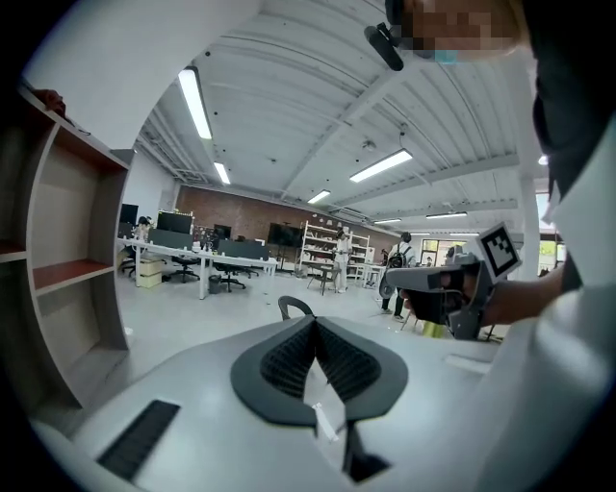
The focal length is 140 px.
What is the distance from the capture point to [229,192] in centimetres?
457.6

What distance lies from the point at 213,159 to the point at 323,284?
13.592ft

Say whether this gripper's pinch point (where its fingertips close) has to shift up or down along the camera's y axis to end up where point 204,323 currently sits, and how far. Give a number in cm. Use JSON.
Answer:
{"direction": "down", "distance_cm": 92.7}

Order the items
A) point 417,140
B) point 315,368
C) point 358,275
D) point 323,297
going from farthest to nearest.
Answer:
point 358,275, point 323,297, point 417,140, point 315,368

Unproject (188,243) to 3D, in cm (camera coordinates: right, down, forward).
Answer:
(-194.9, -3.8, 190.7)

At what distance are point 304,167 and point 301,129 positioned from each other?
938 millimetres

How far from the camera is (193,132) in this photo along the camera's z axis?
1928 millimetres

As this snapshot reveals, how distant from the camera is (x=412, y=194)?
3.291 meters

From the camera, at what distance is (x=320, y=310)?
2572mm

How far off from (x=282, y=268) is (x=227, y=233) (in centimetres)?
231.0

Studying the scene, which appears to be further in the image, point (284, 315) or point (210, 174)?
point (210, 174)

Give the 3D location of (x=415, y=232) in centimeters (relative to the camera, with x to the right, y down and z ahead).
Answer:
(386.6, -52.1, 475.5)

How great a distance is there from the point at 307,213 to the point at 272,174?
6.605 ft

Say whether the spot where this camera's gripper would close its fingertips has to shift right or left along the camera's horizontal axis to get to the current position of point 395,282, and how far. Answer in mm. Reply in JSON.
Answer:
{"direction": "right", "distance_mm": 113}

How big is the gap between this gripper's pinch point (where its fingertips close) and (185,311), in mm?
2427

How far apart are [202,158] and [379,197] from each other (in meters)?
4.961

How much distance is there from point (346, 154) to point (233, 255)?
8.845 ft

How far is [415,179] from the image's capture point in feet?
8.553

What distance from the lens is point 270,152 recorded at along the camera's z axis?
2.708m

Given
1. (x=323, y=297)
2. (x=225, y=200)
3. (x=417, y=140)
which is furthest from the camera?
(x=225, y=200)

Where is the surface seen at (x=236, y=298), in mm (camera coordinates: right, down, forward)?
(-1388, 972, 2438)

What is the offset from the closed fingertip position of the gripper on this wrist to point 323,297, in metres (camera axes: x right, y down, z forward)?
(0.288, 1.169, 3.226)

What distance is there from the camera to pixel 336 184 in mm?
3745

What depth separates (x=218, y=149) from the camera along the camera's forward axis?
103.07 inches

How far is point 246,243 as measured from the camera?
2288 millimetres

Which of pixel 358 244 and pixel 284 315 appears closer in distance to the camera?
pixel 284 315
